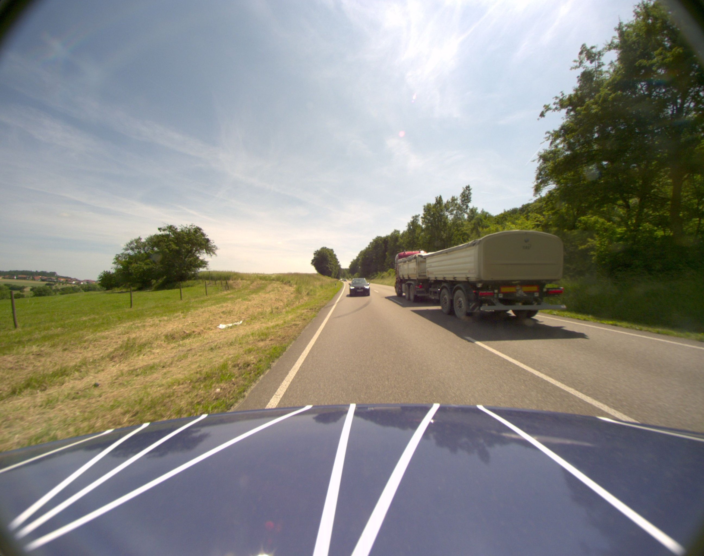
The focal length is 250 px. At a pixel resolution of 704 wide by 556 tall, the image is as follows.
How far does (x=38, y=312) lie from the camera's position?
1589 centimetres

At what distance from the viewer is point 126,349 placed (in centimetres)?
671

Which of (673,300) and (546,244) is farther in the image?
(673,300)

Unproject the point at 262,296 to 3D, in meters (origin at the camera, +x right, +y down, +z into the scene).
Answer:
(-7.76, 1.36, 21.16)

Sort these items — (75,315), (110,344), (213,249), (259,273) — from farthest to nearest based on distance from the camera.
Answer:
(213,249)
(259,273)
(75,315)
(110,344)

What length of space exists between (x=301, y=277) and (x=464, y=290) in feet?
105

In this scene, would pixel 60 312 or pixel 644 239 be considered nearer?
pixel 644 239

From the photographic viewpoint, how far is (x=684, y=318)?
7684mm

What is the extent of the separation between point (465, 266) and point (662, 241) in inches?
150

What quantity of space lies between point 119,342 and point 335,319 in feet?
23.9

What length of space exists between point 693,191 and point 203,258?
5013cm

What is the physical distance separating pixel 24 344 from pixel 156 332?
3.21 metres

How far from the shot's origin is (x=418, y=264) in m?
13.3

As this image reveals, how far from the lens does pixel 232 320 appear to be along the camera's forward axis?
468 inches

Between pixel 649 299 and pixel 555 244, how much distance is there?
27.8ft

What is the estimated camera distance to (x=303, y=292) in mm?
26409

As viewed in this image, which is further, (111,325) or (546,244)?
(111,325)

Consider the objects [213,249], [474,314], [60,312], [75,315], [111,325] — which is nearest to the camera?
[474,314]

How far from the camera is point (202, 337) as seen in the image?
9.25 metres

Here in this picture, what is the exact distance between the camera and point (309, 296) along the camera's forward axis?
78.1ft

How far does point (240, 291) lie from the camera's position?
76.3 feet

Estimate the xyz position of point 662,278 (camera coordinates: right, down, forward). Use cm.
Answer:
(596, -5, 477)

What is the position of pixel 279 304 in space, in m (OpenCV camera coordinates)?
(-5.56, 1.80, 18.74)
